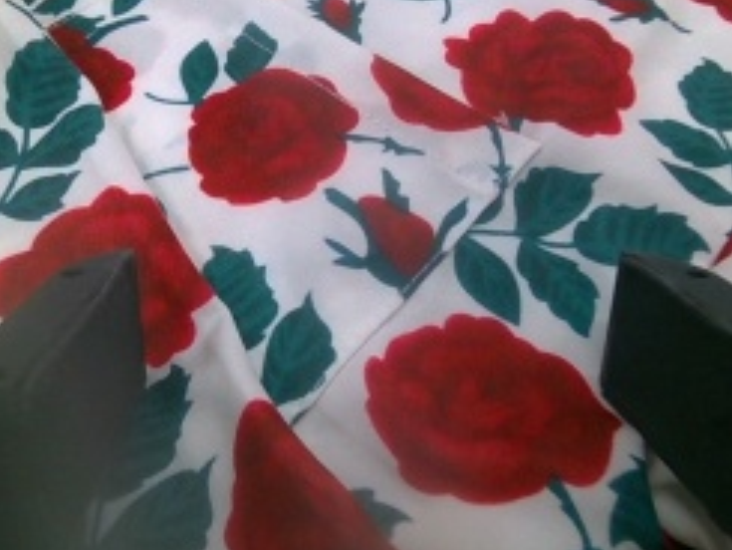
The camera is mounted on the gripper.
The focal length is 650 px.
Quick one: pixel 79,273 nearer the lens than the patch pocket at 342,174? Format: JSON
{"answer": true}
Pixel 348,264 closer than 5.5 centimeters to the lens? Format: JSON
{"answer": false}
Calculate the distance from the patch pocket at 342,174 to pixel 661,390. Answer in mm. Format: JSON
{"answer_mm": 64}
